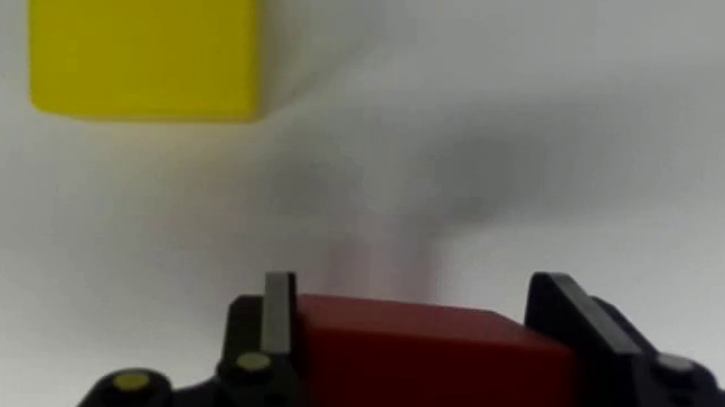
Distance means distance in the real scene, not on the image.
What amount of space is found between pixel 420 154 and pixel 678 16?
0.264ft

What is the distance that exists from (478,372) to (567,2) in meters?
0.122

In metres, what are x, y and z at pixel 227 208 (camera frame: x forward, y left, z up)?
(0.216, 0.039, -0.001)

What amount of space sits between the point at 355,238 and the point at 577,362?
8.6cm

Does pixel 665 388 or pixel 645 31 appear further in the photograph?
pixel 645 31

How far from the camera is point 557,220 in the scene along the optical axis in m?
0.226

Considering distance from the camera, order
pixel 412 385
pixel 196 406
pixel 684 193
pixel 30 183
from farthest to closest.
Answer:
1. pixel 684 193
2. pixel 30 183
3. pixel 412 385
4. pixel 196 406

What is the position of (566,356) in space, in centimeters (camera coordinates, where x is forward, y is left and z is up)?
(14.7, -3.7, -2.8)

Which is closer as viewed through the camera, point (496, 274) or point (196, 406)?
point (196, 406)

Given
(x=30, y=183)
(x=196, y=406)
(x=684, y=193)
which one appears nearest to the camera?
(x=196, y=406)

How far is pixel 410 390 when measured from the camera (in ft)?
0.476

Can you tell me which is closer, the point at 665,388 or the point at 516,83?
the point at 665,388

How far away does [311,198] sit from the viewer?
218 millimetres

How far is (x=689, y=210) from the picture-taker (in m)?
0.230

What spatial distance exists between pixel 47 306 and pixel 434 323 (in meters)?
0.118

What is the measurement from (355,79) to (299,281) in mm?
59

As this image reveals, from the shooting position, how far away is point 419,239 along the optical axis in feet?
0.730

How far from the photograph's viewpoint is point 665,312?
23.1cm

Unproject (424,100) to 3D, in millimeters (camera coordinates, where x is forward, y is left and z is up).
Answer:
(220, -17, 29)

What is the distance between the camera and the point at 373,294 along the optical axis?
222 mm

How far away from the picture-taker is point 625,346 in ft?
0.458

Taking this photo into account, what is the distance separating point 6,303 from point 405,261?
116mm

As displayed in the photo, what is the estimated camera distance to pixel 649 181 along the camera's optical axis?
229 millimetres
